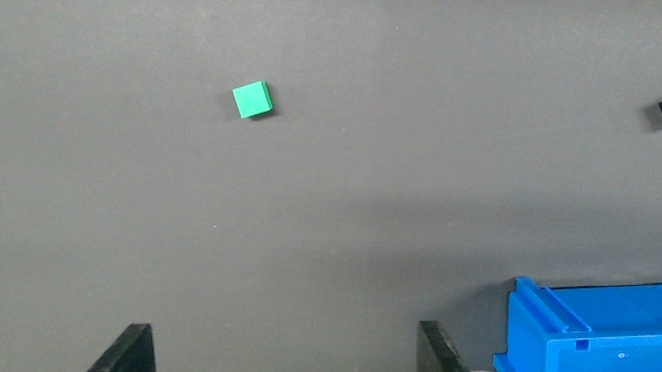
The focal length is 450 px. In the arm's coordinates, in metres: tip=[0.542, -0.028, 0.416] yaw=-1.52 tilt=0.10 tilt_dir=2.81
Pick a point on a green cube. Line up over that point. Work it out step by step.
Green cube: at (254, 100)
Going straight down, the gripper lands at: (320, 170)
Offset right in the picture: about -0.075 m
Offset up in the picture: about 0.090 m
Picture right, in the arm's axes = (cos(yaw), sin(yaw)) = (cos(-1.52), sin(-1.52)) = (0.051, -0.999)
Picture up, in the arm's axes = (-sin(yaw), cos(yaw)) = (0.999, 0.051)
Move = offset right * picture right + offset up * picture up = -0.075 * (0.051, -0.999) + 0.090 * (0.999, 0.051) = (0.086, 0.080) m
Goal = tip + move = (0.542, -0.028) + (0.086, 0.080) = (0.628, 0.052) m
Distance to move = sqrt(0.086^2 + 0.080^2) = 0.117 m
Lined up already (within 0.02 m)? 0.117 >= 0.02, so no
